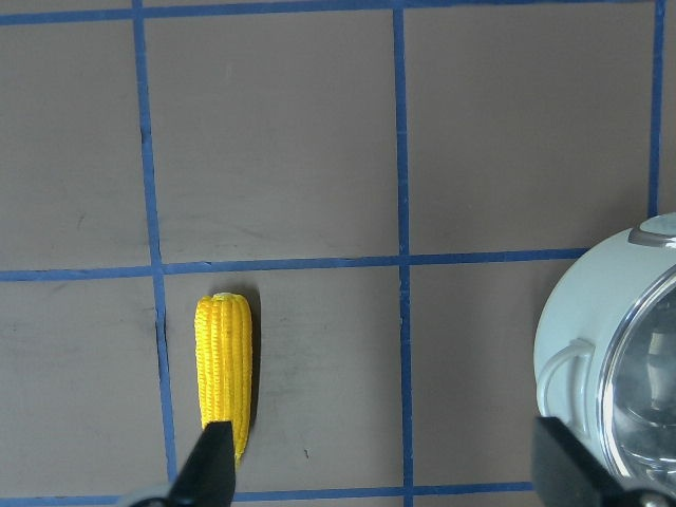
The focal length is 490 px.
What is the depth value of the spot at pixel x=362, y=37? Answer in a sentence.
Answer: The spot at pixel x=362, y=37 sits 44.8 centimetres from the camera.
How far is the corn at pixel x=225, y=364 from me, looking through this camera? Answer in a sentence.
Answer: The corn at pixel x=225, y=364 is at a depth of 43.6 centimetres.
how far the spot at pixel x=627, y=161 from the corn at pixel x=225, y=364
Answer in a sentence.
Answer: The corn at pixel x=225, y=364 lies at a distance from the spot at pixel x=627, y=161 of about 41.9 centimetres.
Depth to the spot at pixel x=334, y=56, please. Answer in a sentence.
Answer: The z-distance from the camera to the spot at pixel x=334, y=56 is 44.9 centimetres.
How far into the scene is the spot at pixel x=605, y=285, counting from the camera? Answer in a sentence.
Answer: The spot at pixel x=605, y=285 is at a depth of 37.9 centimetres.
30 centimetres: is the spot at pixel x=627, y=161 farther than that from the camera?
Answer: Yep
